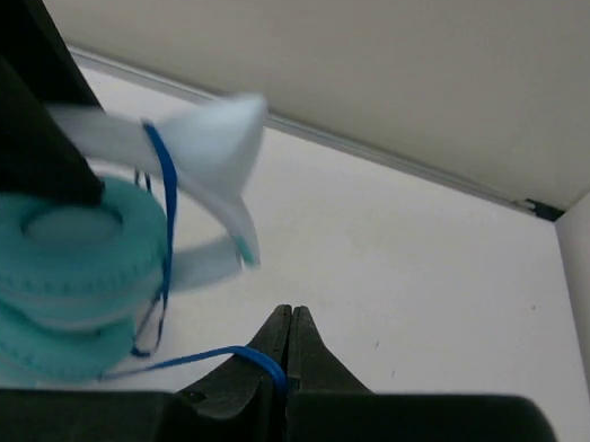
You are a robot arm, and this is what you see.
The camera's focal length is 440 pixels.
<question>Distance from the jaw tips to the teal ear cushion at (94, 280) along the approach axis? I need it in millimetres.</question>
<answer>32 millimetres</answer>
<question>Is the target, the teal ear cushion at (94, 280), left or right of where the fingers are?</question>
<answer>Left</answer>
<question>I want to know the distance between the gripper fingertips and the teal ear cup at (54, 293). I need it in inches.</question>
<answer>4.2 inches</answer>
